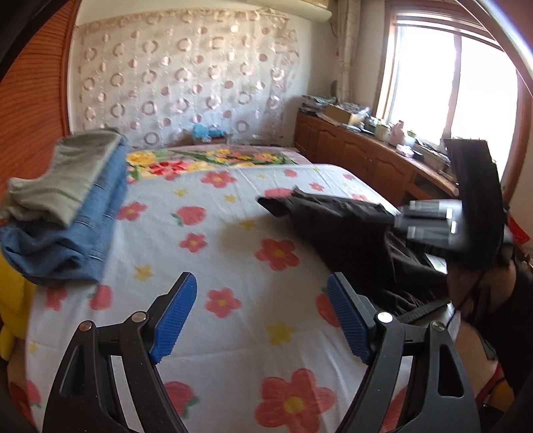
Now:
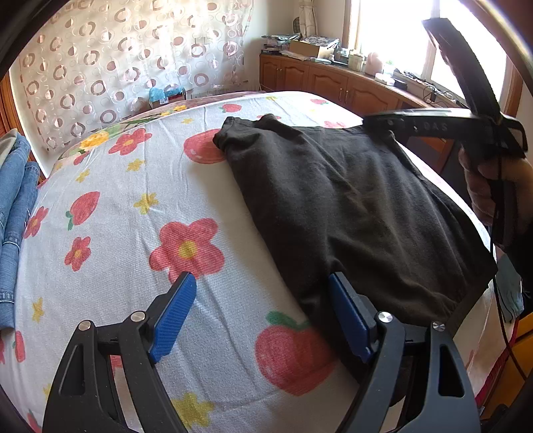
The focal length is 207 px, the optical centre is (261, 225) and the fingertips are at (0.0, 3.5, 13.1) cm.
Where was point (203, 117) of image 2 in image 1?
[273, 176]
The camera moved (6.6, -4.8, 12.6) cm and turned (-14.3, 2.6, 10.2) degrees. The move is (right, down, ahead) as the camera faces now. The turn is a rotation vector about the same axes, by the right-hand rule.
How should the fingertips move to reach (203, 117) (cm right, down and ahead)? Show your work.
Match in image 1: (273, 176)
Lens distortion: too large to triangulate
Depth ≈ 27.6 cm
Right of the camera ≈ -8.9 cm
Down from the camera ≈ -16.5 cm
From the fingertips = (right, down, depth) − fingertips = (-8.9, -16.5, 27.6) − (0.0, 3.5, 13.1) = (-8.9, -20.0, 14.5) cm
Between the fingers? no
